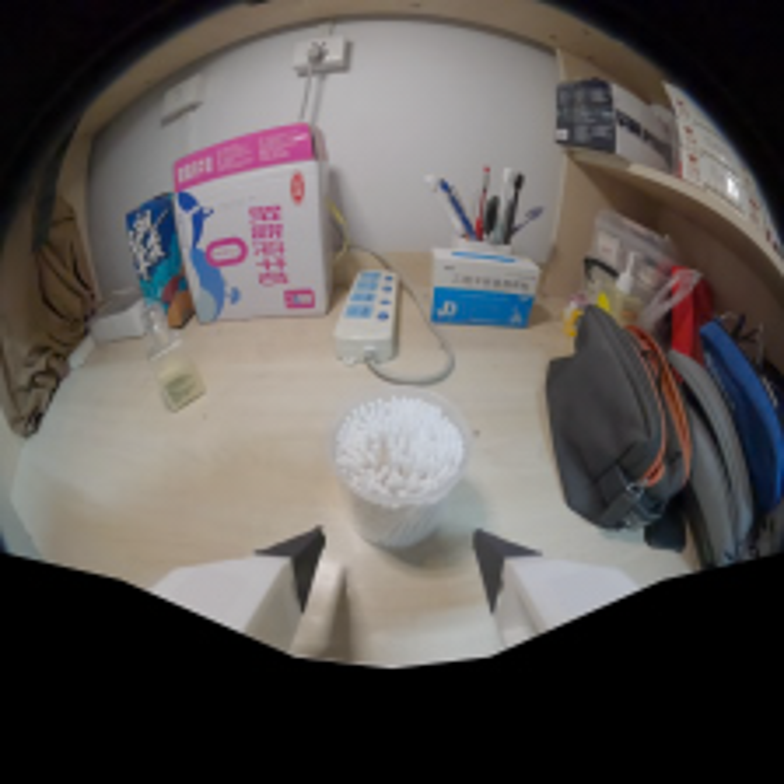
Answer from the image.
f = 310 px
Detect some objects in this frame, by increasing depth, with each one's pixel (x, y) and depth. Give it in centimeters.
cotton swab container: [397, 456], 16.4 cm
dark gray pouch: [617, 414], 18.1 cm
small glass bottle: [180, 383], 26.9 cm
small glass bottle: [628, 309], 28.9 cm
pink and white box: [253, 222], 32.0 cm
white power strip: [365, 327], 34.2 cm
blue and white box: [477, 288], 37.6 cm

